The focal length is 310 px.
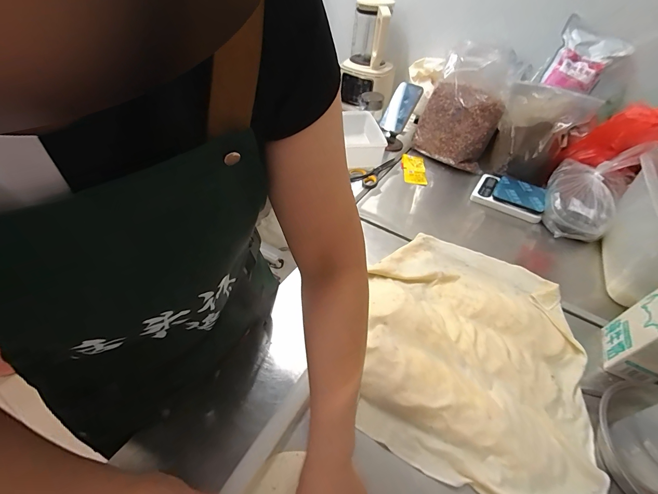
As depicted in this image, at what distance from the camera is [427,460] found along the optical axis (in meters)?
0.415

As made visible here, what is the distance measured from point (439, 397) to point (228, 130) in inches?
17.68

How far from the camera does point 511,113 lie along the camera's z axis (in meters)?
0.869

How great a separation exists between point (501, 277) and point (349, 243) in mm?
484

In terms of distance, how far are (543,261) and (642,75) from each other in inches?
30.16

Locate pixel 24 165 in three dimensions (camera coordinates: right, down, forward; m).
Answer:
(-0.151, -0.040, 0.153)

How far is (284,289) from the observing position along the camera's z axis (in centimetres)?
64.7

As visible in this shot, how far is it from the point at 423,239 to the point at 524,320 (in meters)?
0.250

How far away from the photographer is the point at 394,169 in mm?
960

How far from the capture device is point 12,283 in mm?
198

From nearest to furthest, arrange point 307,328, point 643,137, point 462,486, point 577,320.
point 307,328
point 462,486
point 577,320
point 643,137

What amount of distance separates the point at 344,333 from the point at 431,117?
2.772ft

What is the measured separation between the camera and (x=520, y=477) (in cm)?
40.2

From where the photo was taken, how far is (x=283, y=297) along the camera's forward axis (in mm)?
654

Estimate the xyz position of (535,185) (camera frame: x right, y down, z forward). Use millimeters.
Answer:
(574, -170, 861)

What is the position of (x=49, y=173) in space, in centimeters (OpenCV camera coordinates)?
(-14.4, -3.8, 15.9)

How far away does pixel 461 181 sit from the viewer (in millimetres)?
967

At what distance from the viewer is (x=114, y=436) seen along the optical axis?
1.309ft

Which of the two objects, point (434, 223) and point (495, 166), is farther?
point (434, 223)

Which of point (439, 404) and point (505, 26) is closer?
point (439, 404)

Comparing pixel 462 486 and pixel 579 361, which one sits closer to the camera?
pixel 462 486

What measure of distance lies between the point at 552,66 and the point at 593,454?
3.227ft

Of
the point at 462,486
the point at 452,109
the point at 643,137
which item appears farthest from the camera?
the point at 452,109
